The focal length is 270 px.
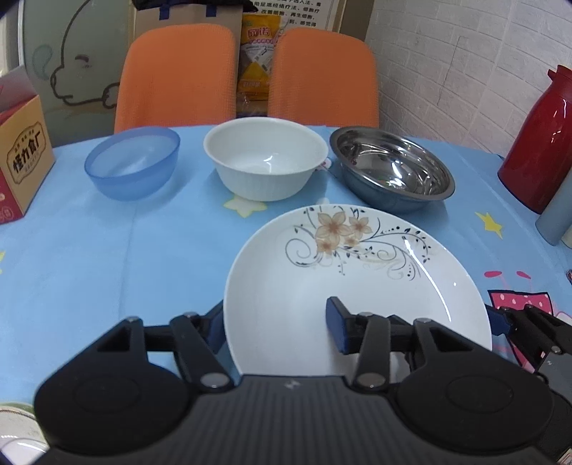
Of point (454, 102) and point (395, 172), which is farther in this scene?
point (454, 102)

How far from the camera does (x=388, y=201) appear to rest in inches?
9.25

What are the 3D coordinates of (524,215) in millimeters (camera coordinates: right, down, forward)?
(393, -38, 331)

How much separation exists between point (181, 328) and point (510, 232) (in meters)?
0.398

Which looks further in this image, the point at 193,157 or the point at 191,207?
the point at 193,157

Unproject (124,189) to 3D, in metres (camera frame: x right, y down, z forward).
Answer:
(-0.145, -0.042, 0.191)

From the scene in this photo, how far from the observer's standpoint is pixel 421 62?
69.3cm

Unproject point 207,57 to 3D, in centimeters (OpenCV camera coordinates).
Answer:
(-23.7, -48.5, 56.9)

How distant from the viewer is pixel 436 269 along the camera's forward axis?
18.3 centimetres

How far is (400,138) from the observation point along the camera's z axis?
0.294m

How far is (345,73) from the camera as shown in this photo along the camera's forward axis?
28.09 inches

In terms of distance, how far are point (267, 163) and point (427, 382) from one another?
0.262 m

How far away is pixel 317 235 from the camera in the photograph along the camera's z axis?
189 mm

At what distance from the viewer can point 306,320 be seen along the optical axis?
15.7cm

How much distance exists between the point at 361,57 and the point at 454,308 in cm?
84.1

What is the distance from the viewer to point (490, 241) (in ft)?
0.856

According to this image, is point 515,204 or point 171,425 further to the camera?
point 515,204

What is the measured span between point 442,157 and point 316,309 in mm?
380

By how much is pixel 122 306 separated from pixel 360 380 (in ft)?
0.533

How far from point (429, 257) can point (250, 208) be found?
0.513 feet

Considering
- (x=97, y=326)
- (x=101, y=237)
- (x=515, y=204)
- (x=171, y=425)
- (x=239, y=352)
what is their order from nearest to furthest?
(x=171, y=425)
(x=239, y=352)
(x=97, y=326)
(x=101, y=237)
(x=515, y=204)

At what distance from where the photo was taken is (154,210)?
216 millimetres

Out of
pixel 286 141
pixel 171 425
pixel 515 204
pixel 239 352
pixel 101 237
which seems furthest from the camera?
pixel 515 204
